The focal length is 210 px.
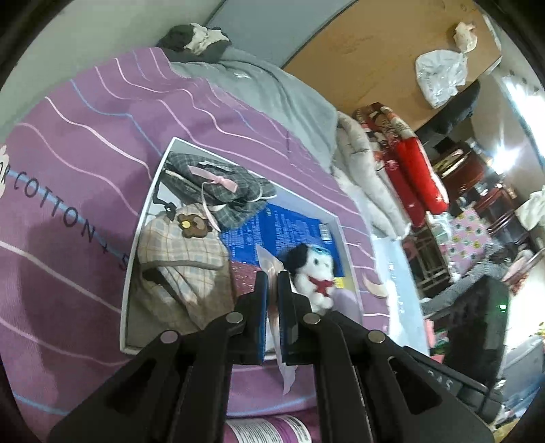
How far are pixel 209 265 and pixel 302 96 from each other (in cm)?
73.7

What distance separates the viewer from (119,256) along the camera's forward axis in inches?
5.07

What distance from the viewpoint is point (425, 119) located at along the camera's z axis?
860 mm

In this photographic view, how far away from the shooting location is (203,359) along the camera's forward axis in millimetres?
56

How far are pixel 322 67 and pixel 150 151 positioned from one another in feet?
3.035

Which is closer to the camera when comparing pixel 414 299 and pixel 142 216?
pixel 142 216

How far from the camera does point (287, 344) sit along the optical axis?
2.84 inches

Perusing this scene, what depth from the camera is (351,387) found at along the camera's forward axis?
0.044 meters

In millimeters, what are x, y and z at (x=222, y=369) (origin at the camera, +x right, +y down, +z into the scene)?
(-15, 45, 53)

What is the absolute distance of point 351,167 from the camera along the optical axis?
2.278 feet

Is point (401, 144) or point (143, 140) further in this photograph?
point (401, 144)

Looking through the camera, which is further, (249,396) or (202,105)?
(202,105)

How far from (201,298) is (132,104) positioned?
0.674 feet

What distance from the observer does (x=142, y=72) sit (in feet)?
0.673

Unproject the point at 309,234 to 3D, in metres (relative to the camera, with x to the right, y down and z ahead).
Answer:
(0.056, 0.013, 0.291)

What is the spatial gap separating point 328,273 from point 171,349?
183 mm

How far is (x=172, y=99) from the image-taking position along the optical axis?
0.195 m

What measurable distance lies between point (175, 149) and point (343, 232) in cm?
28.5

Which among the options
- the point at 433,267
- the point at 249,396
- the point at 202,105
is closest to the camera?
the point at 249,396

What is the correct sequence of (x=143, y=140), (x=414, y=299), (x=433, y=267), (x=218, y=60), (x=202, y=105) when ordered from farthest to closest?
1. (x=433, y=267)
2. (x=414, y=299)
3. (x=218, y=60)
4. (x=202, y=105)
5. (x=143, y=140)

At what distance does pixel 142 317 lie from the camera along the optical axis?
0.121 metres

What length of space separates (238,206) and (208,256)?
0.064 metres

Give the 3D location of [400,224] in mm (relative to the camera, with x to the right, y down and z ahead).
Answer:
(620, -6, 863)
